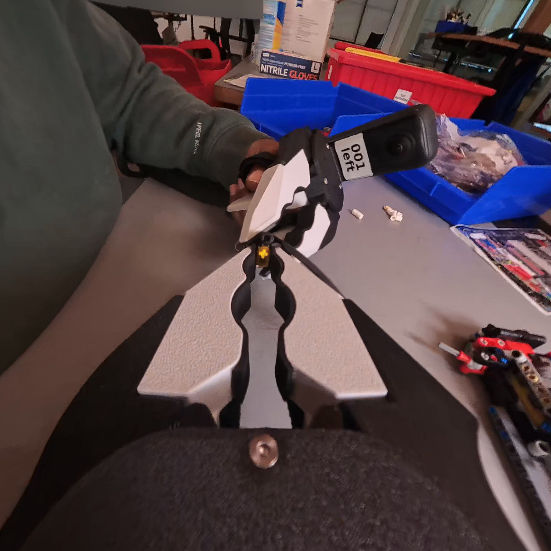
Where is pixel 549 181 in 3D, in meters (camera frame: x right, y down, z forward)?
(0.409, -0.141, 0.400)

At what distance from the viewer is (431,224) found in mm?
404

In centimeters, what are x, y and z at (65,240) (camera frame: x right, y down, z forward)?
(-17.3, -2.9, 20.0)

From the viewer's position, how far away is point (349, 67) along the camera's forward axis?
2.097 feet

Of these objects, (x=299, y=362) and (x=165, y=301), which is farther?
(x=165, y=301)

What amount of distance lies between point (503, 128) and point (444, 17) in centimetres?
373.3

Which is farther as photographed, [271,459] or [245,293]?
[245,293]

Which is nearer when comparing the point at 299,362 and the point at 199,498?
the point at 199,498

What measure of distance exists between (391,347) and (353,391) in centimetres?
2.1

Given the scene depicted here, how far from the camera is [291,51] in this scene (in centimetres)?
99.4

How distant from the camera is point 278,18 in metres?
0.88

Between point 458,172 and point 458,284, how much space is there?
0.21 metres

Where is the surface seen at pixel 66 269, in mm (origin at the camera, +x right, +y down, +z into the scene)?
(-172, -5, 200)

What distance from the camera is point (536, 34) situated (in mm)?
2289

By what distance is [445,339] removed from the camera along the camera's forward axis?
0.815 feet

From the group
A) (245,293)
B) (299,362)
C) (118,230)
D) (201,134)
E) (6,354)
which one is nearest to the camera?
(299,362)

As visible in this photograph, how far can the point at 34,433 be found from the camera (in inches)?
5.43

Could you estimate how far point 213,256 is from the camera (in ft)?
0.87

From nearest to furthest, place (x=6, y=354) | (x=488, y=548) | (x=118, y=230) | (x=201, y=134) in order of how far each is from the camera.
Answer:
(x=488, y=548)
(x=6, y=354)
(x=118, y=230)
(x=201, y=134)

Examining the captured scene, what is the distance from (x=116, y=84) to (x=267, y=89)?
296 millimetres

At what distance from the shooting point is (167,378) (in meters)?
0.07

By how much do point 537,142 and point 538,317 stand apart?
423mm

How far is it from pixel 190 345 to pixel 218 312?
0.053ft
